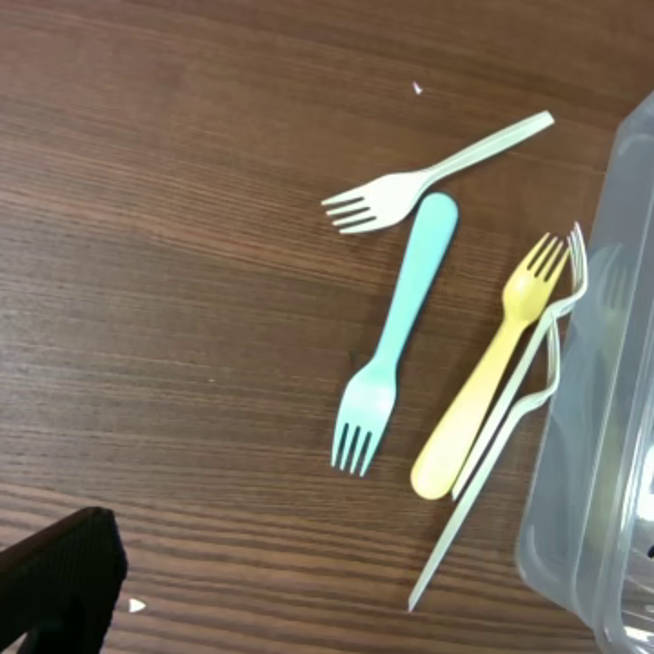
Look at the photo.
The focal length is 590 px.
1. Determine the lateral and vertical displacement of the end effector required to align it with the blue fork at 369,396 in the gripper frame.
left by 1.6 cm; down by 8.8 cm
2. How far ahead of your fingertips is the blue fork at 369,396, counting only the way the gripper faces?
17.8 cm
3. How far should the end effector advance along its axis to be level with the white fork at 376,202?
24.7 cm
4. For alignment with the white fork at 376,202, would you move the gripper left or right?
left
